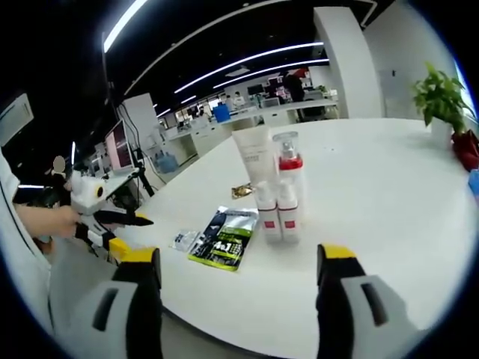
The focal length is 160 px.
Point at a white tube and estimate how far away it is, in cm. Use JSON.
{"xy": [253, 141], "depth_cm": 22.6}
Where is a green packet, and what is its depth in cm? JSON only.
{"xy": [220, 247], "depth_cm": 27.2}
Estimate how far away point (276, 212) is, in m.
0.215
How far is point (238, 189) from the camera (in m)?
0.452
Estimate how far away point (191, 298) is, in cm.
18.7
